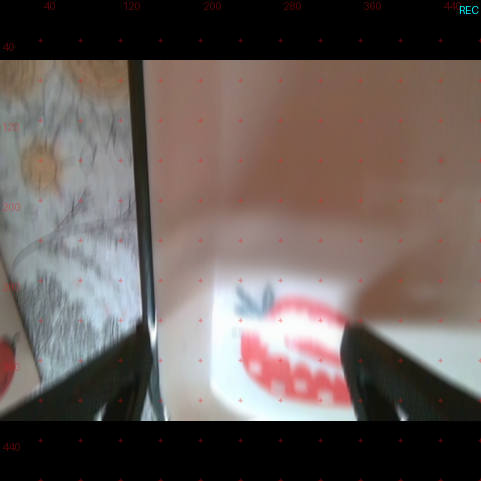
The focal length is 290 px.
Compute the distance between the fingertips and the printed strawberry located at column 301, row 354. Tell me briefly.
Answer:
Distance is 2.8 cm.
